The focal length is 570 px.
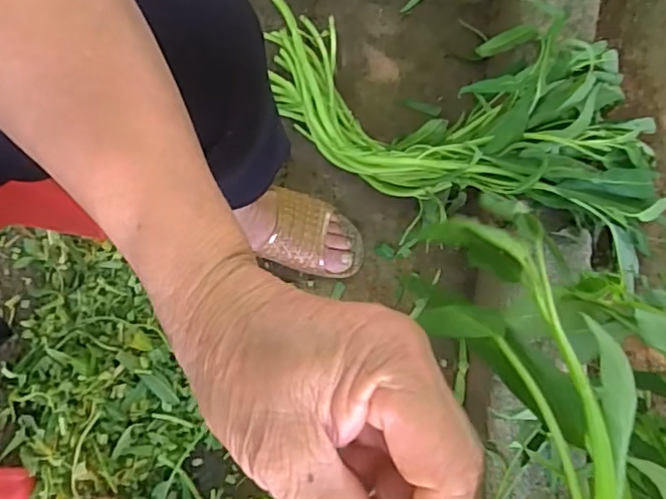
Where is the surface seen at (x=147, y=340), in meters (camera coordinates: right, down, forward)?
(-0.219, 0.107, 0.686)

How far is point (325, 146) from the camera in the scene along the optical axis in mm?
733

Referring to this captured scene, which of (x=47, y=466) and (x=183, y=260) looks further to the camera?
(x=47, y=466)

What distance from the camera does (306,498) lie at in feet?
0.588

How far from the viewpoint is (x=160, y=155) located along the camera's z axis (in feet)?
0.663

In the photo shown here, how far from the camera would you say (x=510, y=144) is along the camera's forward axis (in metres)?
0.636

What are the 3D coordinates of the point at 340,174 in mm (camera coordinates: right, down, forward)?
(10, -101, 761)

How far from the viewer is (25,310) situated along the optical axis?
2.310ft

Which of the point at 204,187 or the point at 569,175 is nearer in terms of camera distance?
the point at 204,187

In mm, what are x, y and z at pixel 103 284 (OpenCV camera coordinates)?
(-280, 42, 708)

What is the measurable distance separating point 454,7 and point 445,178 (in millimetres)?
354

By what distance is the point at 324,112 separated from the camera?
73.6 centimetres

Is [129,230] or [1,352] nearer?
[129,230]

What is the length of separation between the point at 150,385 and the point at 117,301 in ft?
0.369

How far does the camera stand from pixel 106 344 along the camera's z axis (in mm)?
681

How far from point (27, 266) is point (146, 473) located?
289 millimetres

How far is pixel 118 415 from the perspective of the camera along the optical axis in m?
0.664

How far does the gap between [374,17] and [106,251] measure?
510 millimetres

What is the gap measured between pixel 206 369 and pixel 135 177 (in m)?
0.071

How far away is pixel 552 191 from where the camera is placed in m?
0.616

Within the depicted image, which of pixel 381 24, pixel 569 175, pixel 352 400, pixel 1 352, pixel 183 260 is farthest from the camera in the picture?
pixel 381 24

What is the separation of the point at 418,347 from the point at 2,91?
0.568ft

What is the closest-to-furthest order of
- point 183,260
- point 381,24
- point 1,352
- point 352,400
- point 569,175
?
point 352,400 → point 183,260 → point 569,175 → point 1,352 → point 381,24
